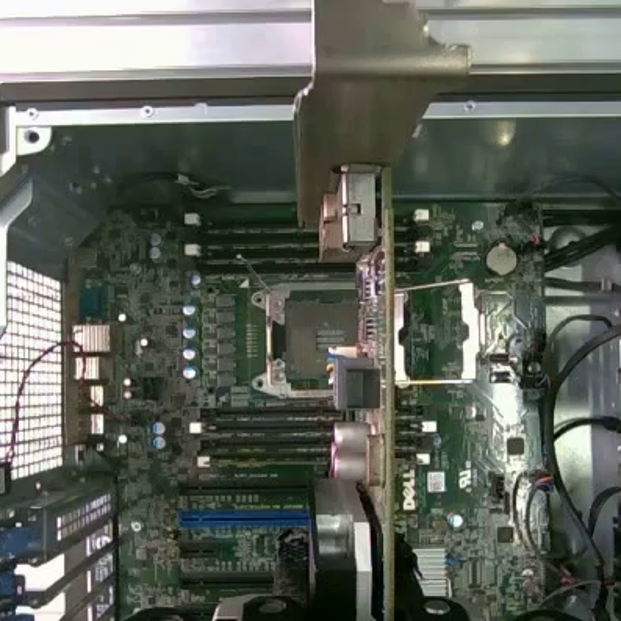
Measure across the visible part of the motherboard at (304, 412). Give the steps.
Actual span ≈ 29.2 cm
Endpoints: (89, 412), (538, 414)
Span in the image = √((538 - 89)² + (414 - 412)²) = 449 px
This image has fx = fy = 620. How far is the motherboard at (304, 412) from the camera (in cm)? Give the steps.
Depth = focal length × actual span / span in the image = 620 × 29.2 / 449 = 40.3 cm
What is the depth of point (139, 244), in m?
0.411
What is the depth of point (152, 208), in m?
0.409
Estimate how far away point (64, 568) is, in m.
0.330
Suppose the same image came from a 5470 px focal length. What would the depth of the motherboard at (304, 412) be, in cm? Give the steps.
Depth = focal length × actual span / span in the image = 5470 × 29.2 / 449 = 355.7 cm
